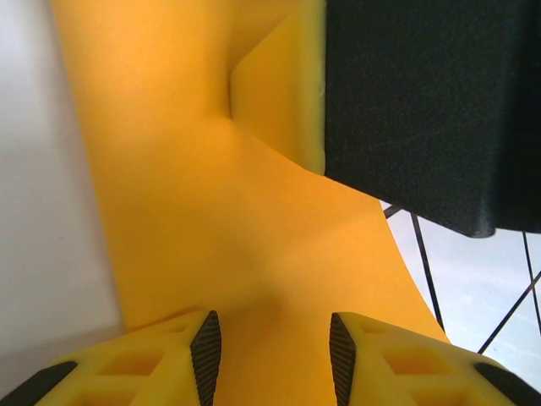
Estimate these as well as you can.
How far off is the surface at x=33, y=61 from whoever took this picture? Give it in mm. 72 millimetres.
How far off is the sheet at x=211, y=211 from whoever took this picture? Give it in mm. 95 millimetres.
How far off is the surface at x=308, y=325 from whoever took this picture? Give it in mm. 114 millimetres.
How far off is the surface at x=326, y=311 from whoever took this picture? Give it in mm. 119 millimetres.
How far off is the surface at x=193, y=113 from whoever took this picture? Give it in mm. 91 millimetres.
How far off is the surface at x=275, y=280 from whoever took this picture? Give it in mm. 107 millimetres.
